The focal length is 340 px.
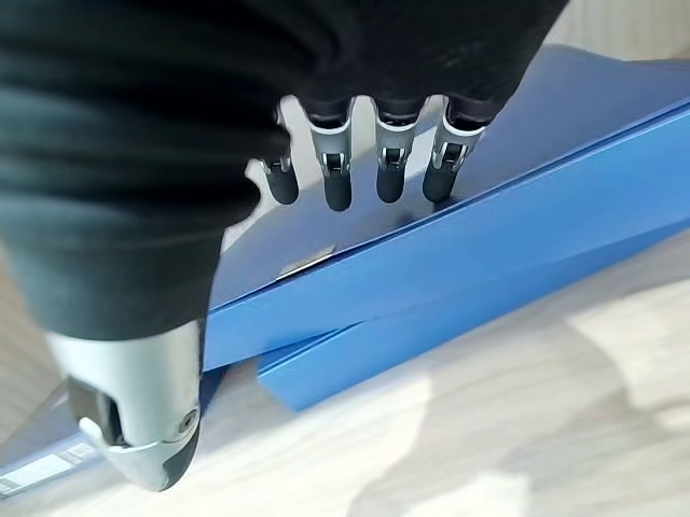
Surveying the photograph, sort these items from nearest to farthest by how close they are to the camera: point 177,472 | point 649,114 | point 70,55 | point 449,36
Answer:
point 70,55 → point 449,36 → point 177,472 → point 649,114

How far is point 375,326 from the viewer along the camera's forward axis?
0.188 metres

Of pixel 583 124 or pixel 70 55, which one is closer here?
pixel 70 55

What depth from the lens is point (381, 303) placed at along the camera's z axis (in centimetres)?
17.9

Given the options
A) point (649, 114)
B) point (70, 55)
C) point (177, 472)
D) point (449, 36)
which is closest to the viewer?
point (70, 55)

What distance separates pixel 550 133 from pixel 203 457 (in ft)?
0.950

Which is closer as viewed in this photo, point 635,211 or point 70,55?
point 70,55

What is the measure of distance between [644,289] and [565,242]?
3.8cm

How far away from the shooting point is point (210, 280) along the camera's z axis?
63mm

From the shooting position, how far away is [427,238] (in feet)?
0.507

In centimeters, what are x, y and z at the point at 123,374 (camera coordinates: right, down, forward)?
(-3.7, 1.8, 6.1)

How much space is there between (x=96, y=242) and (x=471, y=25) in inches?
2.87

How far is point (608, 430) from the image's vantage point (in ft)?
0.394

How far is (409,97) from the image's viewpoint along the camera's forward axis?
8.2 centimetres

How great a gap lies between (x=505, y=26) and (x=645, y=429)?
134 millimetres

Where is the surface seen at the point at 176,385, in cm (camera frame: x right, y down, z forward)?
(-3.1, 2.3, 7.0)

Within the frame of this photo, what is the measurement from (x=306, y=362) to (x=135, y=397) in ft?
0.444

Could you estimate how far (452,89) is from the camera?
3.17 inches

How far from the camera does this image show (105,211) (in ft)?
0.143

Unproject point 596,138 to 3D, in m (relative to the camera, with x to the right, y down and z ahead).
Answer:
(0.107, -0.055, 0.135)

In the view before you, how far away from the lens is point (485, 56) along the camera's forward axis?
0.071 meters

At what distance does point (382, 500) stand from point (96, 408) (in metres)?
0.129

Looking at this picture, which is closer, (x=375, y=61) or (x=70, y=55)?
(x=70, y=55)
